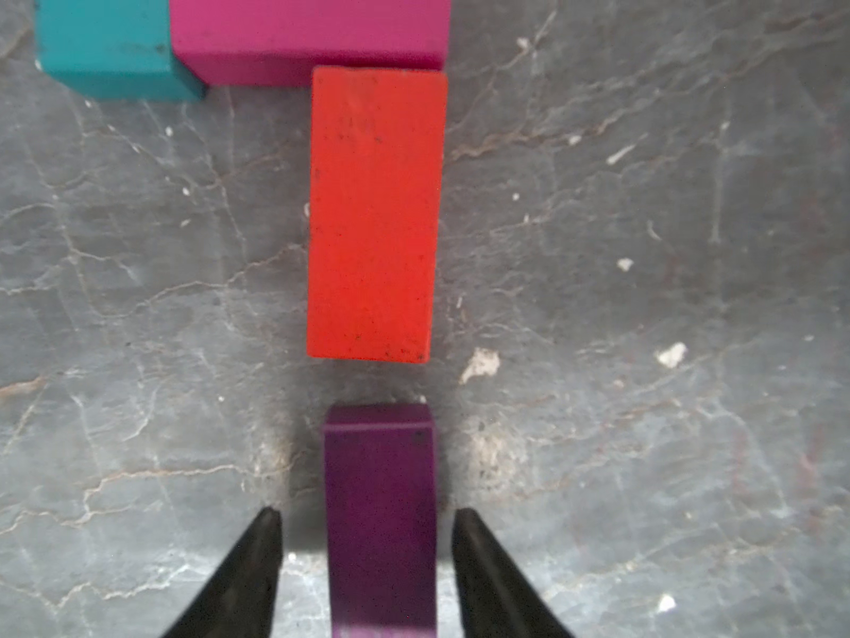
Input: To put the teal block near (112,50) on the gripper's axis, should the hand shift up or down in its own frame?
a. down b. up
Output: b. up
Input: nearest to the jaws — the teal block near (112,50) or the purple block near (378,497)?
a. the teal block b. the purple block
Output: b. the purple block
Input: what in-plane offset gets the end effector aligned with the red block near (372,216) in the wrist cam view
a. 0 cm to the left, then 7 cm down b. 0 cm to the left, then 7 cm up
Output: b. 0 cm to the left, then 7 cm up
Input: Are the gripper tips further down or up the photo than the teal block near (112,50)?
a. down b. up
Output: a. down
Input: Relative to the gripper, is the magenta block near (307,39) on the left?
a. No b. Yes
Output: b. Yes
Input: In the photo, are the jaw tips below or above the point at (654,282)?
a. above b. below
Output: b. below
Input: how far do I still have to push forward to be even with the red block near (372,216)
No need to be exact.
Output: 2 cm
